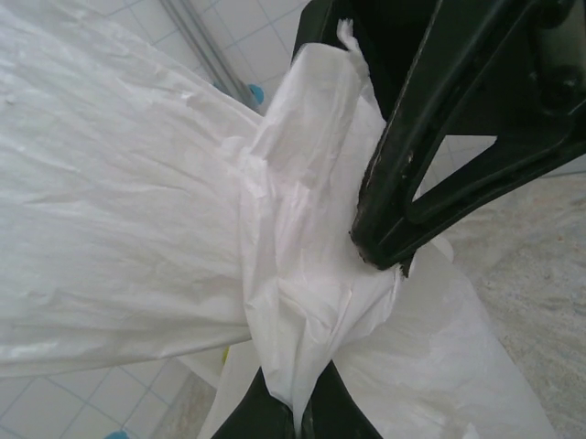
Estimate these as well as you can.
> Answer this for the image: point [577, 232] closer to the camera than point [533, 24]? True or false?
false
> Answer this for the image: point [126, 412] closer to the camera than point [413, 240]? True or false?
false
> Answer this for the image: point [391, 202] closer to the camera than point [40, 403]? True or false?
true
> Guess how far point [482, 269] is from the lens.
18.6 in
> Can you measure point [126, 412] to point [482, 269]?
22.2 in
> Distance, point [391, 202] to point [413, 240]?
0.5 in
